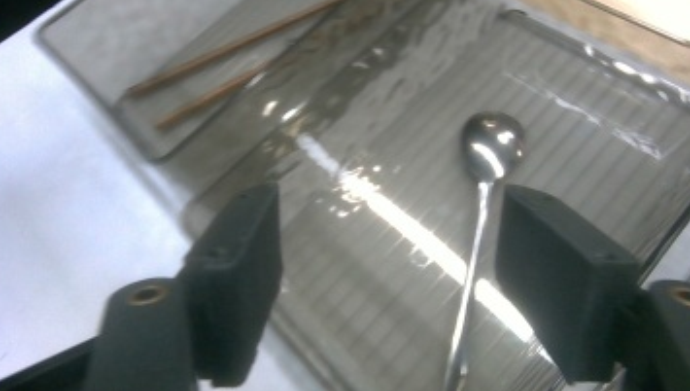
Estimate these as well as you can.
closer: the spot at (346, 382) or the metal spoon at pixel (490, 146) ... the spot at (346, 382)
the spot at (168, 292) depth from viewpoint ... 6.9 cm
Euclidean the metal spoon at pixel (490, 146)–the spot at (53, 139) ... 32.5 cm
